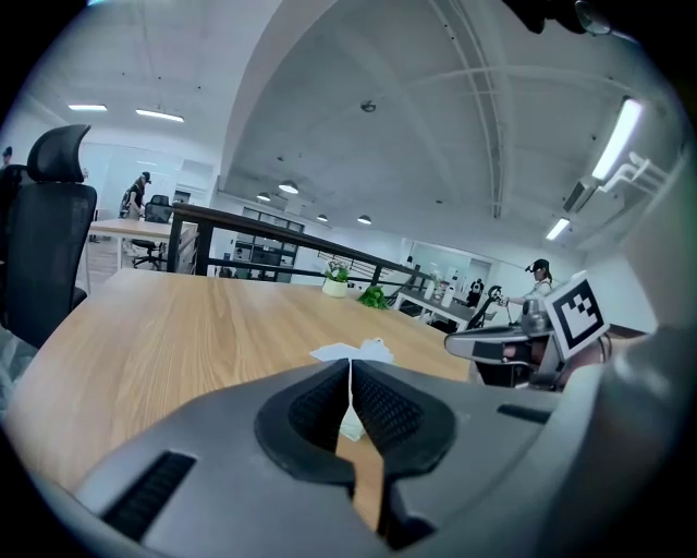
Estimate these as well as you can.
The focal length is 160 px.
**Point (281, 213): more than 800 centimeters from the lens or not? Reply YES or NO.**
NO

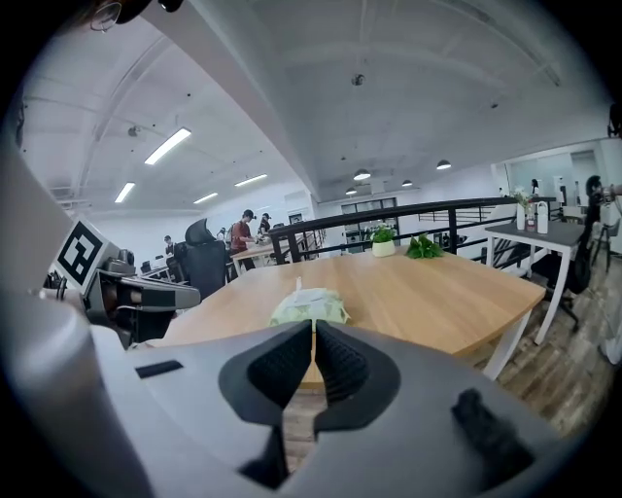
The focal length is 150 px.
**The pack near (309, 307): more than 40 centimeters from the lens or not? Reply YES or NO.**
NO

